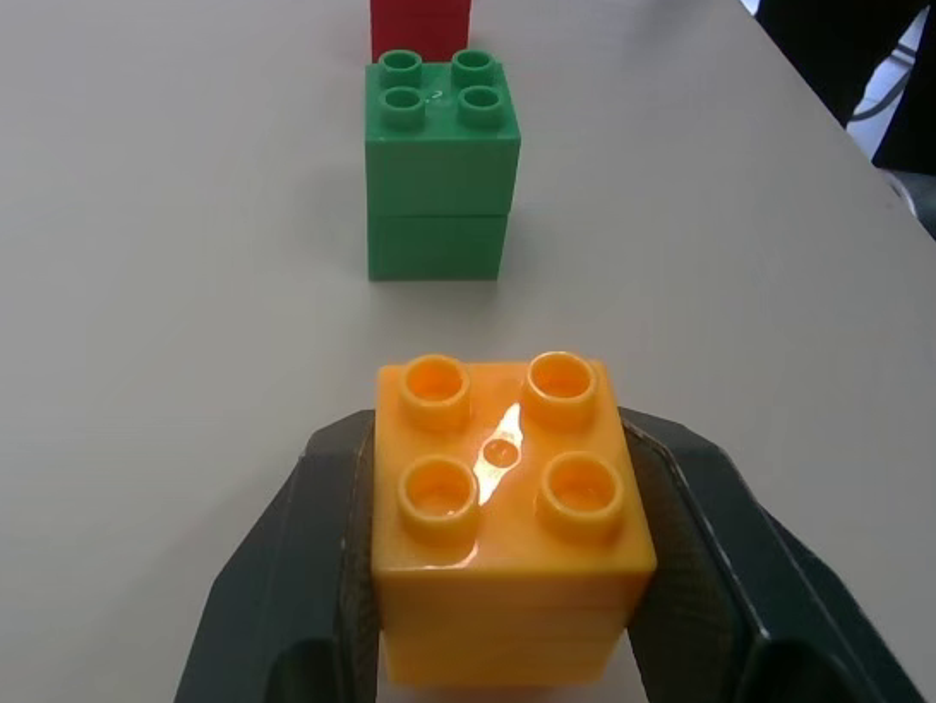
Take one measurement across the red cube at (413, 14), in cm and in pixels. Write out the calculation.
Physical size ≈ 3.0 cm
Opposite edges: (371, 14), (468, 14)
Size in pixels = 468 - 371 = 97 px
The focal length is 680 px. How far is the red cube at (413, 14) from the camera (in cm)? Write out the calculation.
Depth = focal length × physical size / size in pixels = 680 × 3.0 / 97 = 21.0 cm
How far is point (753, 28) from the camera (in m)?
0.254
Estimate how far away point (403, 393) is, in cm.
8.5
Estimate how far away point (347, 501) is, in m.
0.070
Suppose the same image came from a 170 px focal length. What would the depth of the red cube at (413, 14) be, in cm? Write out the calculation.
Depth = focal length × physical size / size in pixels = 170 × 3.0 / 97 = 5.3 cm
